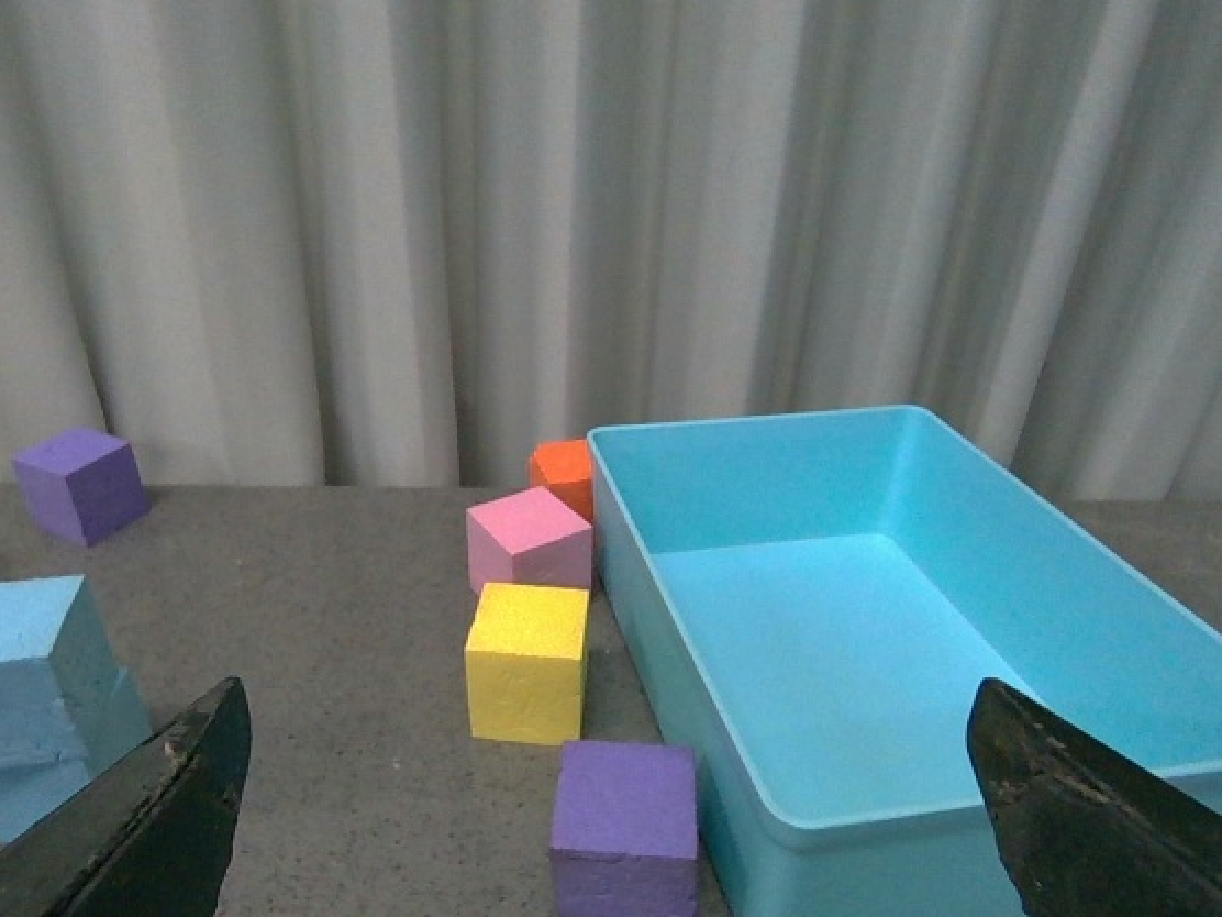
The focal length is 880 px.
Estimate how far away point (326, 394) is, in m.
0.694
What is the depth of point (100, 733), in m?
0.388
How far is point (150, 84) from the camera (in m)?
0.546
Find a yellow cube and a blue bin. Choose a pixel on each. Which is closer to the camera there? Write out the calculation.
Yellow cube: pixel (526, 647), depth ≈ 42.5 cm
Blue bin: pixel (818, 577), depth ≈ 58.3 cm
Compare the depths: 42.5 < 58.3
Answer: yellow cube
